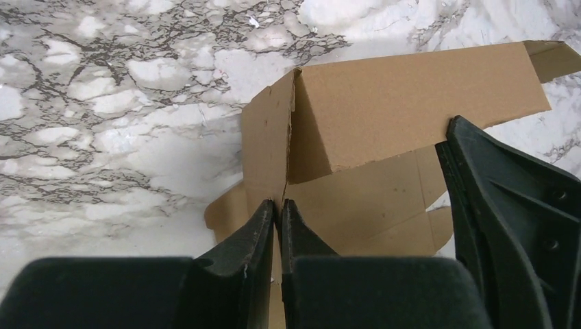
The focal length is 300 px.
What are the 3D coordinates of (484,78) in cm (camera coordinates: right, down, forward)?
(11.7, -5.5, 18.0)

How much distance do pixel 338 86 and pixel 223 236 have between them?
0.144m

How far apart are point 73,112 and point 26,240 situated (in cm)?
8.2

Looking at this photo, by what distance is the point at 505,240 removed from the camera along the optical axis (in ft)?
0.470

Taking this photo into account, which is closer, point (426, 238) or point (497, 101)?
point (497, 101)

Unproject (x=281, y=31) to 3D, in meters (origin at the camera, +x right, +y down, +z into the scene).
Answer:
(-0.009, -0.112, 0.243)

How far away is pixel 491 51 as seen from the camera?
0.619 ft

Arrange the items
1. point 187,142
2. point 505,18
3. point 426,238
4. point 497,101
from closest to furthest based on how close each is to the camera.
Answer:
point 497,101
point 187,142
point 426,238
point 505,18

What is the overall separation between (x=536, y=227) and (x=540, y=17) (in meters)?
0.398

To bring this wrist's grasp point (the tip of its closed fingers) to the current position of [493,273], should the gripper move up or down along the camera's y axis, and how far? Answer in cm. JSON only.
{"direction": "down", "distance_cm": 3.6}

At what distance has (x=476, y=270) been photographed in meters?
0.158

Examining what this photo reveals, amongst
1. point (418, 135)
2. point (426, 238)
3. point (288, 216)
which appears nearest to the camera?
point (288, 216)

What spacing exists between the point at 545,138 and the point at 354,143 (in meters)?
0.427

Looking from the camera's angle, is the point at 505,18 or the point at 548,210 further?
the point at 505,18

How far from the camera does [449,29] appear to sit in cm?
32.7

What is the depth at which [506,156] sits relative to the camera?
0.529ft

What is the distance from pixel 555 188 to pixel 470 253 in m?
0.059

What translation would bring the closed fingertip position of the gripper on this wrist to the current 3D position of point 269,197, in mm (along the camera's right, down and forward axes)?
(-5, -3, 5)

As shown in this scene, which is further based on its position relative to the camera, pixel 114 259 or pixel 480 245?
pixel 480 245

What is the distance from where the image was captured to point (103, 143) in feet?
0.630

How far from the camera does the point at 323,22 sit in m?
0.260

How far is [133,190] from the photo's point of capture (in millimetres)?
200

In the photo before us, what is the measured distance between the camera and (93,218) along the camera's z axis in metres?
0.190

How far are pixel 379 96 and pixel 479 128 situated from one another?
70 mm

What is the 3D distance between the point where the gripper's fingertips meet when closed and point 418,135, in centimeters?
7.9

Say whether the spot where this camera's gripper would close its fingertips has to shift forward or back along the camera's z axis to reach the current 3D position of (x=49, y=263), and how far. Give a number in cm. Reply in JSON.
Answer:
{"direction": "back", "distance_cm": 11.6}

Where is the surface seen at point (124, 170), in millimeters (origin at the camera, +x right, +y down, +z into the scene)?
(-113, 2, 197)
